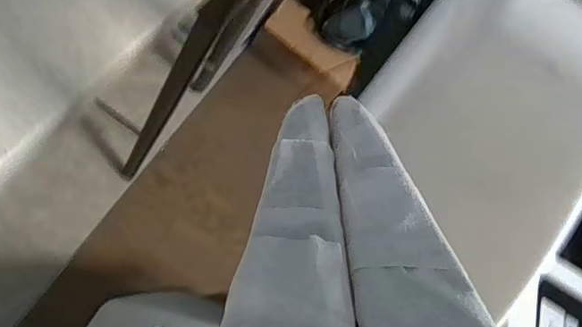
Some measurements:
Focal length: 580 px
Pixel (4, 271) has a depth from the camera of 116 cm.
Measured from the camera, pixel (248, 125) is 171 cm away.
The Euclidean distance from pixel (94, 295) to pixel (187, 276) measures 22 cm.
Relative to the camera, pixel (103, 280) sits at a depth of 128 cm.
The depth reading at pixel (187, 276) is 137 cm.
